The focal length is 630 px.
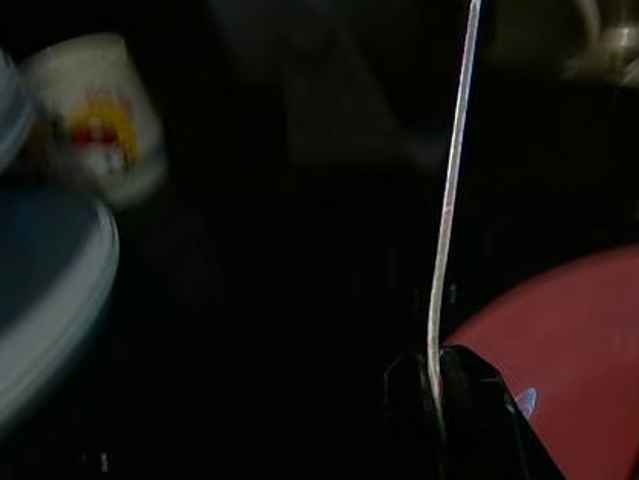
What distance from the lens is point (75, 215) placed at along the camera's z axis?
36.6cm

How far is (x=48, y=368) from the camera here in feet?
0.967

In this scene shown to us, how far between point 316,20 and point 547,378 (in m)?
0.188

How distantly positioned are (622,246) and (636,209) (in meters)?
0.026

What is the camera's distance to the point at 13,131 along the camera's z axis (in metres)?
0.281

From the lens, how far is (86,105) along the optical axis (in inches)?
15.16

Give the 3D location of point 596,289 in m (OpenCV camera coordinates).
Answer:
(0.096, 0.017, 0.205)

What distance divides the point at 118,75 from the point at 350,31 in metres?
0.162

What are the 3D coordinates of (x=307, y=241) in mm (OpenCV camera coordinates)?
(-6, 1, 319)

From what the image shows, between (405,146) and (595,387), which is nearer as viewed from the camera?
(595,387)

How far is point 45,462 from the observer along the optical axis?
259 mm

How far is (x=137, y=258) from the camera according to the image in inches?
14.13

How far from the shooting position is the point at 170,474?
0.766 ft

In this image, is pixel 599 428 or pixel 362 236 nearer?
pixel 599 428

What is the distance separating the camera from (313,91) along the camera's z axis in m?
0.314

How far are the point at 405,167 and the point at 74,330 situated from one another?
7.24 inches
